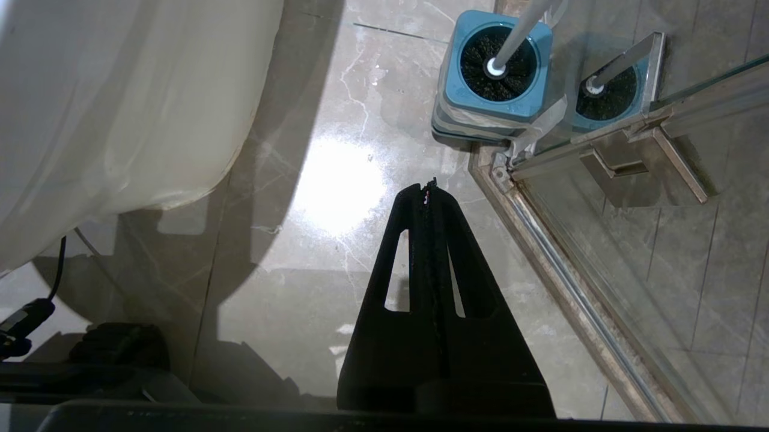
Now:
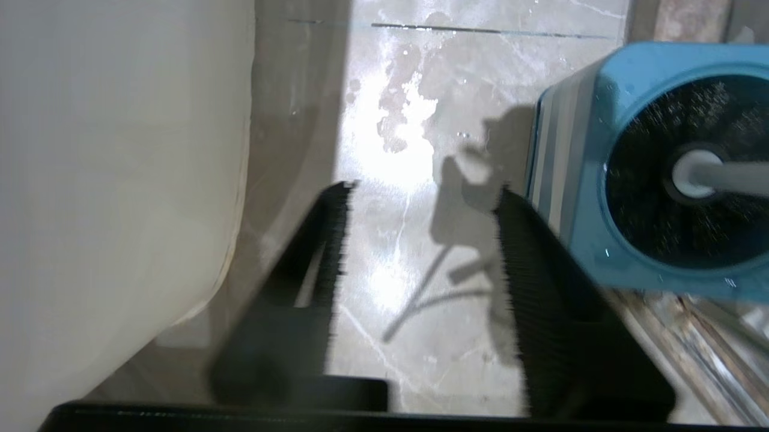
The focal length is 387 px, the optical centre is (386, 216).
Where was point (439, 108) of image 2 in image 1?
[388, 74]
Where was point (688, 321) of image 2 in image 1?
[516, 194]
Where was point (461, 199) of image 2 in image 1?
[396, 128]
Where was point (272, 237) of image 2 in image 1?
[270, 143]
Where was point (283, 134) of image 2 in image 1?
[289, 77]
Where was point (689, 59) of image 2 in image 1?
[490, 18]
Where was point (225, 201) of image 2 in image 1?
[246, 108]
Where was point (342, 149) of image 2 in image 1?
[326, 91]
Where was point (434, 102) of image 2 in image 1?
[385, 71]
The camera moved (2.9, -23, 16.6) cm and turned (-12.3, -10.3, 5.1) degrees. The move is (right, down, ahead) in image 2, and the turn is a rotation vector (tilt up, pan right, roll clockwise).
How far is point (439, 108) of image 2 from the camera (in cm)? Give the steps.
Same point in image 1: (388, 74)
Lens distortion: small
Corrected for the turn = (388, 74) rotated by (12.3, 10.3, -5.1) degrees = (444, -36)
Disparity in y = -36 - 108 = -144 px
Pixels from centre = -36 - 216 = -252 px
Depth = (focal length * move down - pixels from centre * move ahead) / disparity = (387 * (-23) - (-252) * 16.6) / (-144) = (-8901 - (-4183.2)) / (-144) = -4717.8 / (-144) = 32.8 cm
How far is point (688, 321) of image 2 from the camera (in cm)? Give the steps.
Same point in image 1: (516, 194)
Lens distortion: small
Corrected for the turn = (516, 194) rotated by (12.3, 10.3, -5.1) degrees = (600, 86)
Disparity in y = 86 - 321 = -235 px
Pixels from centre = 86 - 216 = -130 px
Depth = (focal length * move down - pixels from centre * move ahead) / disparity = (387 * (-23) - (-130) * 16.6) / (-235) = (-8901 - (-2158)) / (-235) = -6743 / (-235) = 28.7 cm
